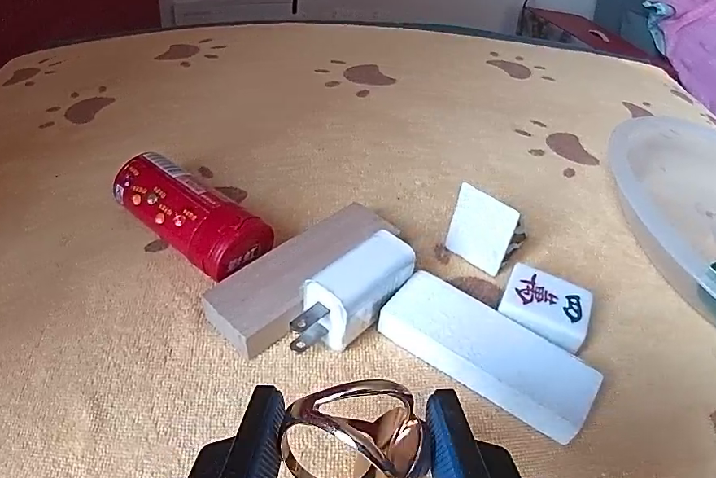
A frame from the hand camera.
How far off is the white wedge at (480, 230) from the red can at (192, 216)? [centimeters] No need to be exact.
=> 13 cm
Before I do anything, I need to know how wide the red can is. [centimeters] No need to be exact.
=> 3 cm
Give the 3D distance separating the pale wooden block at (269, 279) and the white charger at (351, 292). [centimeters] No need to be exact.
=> 4 cm
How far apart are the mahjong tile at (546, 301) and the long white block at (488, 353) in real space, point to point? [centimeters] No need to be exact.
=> 4 cm
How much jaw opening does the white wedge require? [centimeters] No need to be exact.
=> 3 cm
